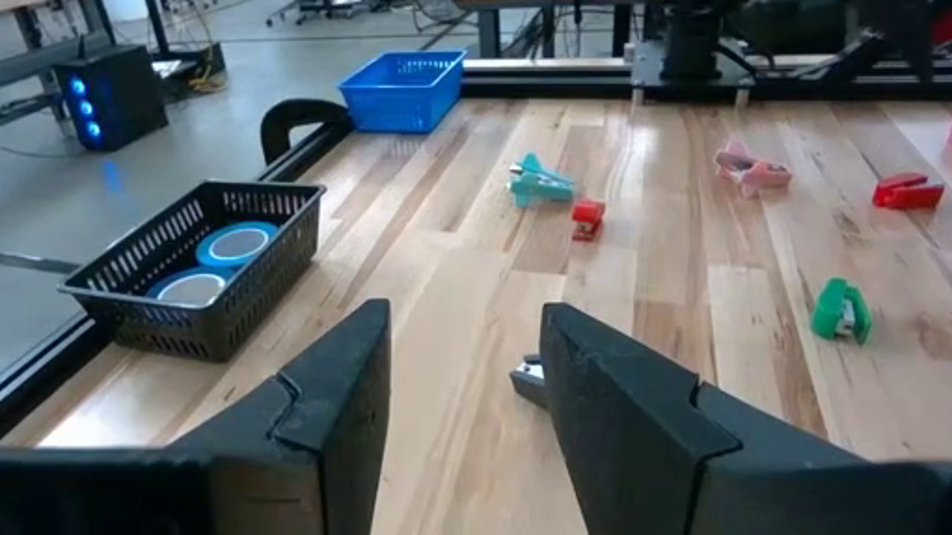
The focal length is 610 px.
Please say whether the black bin at 200,332 is narrow enough for gripper fingers that open to 80 mm. Answer yes or no.
Answer: no
Which horizontal direction in the frame leads the red stapler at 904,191 to the black bin at 200,332?
Answer: left
Looking at the frame, which way is the red stapler from the black bin at 200,332, up or down?
Answer: up
